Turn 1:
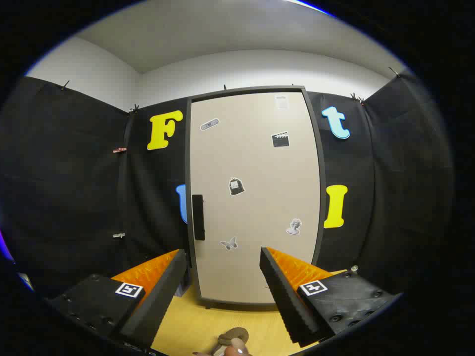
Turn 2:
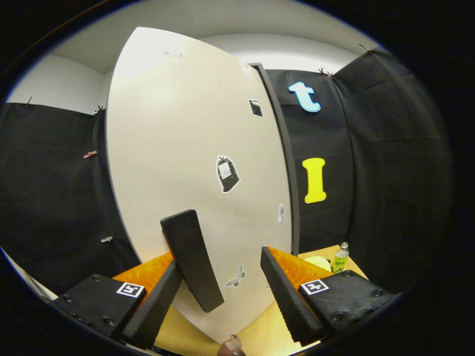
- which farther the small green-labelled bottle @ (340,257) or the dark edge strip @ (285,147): The small green-labelled bottle
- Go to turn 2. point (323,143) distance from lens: 93 centimeters
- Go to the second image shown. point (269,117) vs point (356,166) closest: Point (269,117)
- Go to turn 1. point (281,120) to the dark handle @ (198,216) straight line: 40 centimeters
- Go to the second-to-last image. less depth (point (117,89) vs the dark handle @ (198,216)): The dark handle @ (198,216)
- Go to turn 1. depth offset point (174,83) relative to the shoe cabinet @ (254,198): 72 centimeters
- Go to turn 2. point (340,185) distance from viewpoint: 95 centimeters
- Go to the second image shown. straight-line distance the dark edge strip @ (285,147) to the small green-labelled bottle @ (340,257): 58 centimeters
